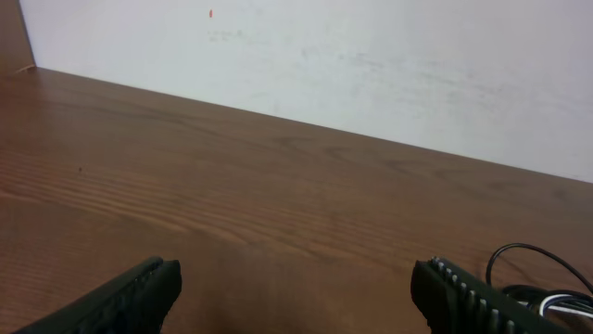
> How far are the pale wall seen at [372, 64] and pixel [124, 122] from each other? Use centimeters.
Straight line: 44.1 cm.
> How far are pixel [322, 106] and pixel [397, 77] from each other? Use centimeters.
Straight line: 15.1 cm.
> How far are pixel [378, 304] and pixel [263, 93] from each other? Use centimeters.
Straight line: 44.3 cm.
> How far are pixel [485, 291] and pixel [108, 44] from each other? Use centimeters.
Straight line: 70.3 cm.
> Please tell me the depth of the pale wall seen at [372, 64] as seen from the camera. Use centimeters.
Estimated at 55.6 cm.
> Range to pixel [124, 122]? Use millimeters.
I'd estimate 489 mm.
